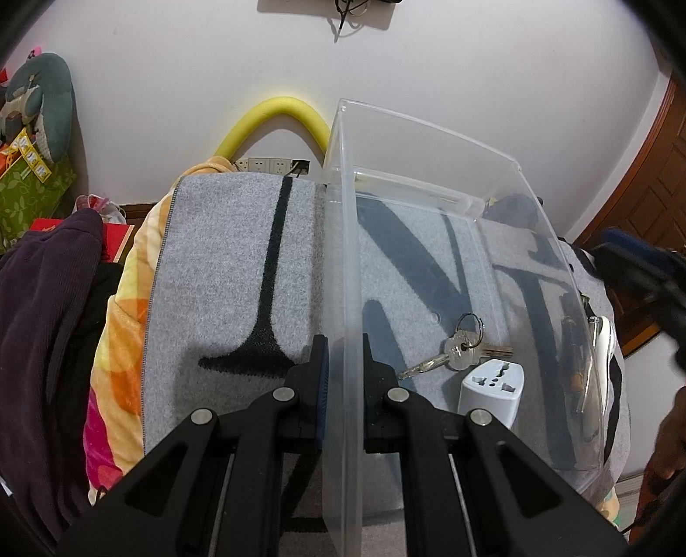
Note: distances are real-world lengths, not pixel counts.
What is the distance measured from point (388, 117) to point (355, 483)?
199 mm

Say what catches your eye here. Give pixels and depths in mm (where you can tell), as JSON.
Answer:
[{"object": "white travel adapter", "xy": [490, 385], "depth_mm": 127}, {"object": "clear plastic box", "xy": [430, 128]}, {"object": "yellow foam tube", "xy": [276, 111], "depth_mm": 751}, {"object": "purple garment", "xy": [45, 299]}]

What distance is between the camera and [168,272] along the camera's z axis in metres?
0.147

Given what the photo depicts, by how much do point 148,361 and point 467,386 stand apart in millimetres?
186

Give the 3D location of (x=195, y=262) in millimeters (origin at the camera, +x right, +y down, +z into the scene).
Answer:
(-93, -10, 152)

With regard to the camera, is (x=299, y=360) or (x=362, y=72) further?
(x=362, y=72)

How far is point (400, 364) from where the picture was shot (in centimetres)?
15.4

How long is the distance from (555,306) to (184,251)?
25.1 cm

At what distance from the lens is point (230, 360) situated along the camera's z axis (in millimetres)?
130

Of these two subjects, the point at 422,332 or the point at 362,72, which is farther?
the point at 362,72

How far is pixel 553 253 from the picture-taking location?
0.144 metres

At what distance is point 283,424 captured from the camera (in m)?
0.069

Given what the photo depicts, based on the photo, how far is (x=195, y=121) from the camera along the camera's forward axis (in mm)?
740

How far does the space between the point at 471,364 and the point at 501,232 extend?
0.117 metres

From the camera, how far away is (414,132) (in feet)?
0.557

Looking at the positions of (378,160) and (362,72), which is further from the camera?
(362,72)

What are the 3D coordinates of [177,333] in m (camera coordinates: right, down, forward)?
(-0.095, 0.032, 0.131)

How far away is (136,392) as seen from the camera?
184 mm
